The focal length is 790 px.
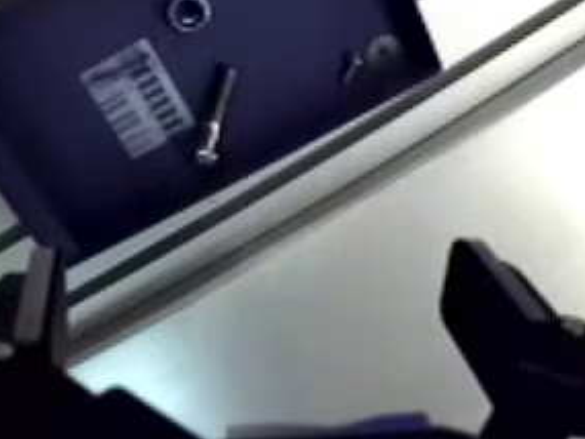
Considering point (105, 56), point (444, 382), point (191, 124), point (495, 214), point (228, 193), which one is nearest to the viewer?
point (105, 56)

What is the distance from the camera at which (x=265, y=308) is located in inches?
17.14

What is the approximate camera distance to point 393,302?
450mm

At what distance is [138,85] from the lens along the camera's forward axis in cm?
35.9

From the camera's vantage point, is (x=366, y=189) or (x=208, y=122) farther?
(x=366, y=189)

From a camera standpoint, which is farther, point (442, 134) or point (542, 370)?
point (442, 134)

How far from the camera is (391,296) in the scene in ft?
1.469

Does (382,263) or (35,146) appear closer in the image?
(35,146)

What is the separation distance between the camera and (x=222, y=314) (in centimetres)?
43.1

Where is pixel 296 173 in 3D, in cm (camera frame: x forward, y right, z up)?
(40.9, 0.2, 2.4)

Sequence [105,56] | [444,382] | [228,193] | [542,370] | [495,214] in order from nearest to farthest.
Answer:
[542,370] < [105,56] < [228,193] < [495,214] < [444,382]

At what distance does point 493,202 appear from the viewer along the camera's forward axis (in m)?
0.430

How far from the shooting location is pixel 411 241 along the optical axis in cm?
43.2

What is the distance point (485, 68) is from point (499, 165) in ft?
0.173

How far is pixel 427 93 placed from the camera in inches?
15.85

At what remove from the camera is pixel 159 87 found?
1.188ft

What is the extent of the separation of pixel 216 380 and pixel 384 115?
0.587 feet

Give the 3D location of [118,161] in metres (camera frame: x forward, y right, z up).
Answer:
(0.375, -0.084, 0.028)

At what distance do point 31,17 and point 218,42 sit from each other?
0.284ft

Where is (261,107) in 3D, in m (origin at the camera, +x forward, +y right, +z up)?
(0.378, -0.015, 0.054)

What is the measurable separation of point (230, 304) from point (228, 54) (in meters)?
0.140

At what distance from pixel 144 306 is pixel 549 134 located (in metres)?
0.241

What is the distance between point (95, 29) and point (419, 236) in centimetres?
20.6
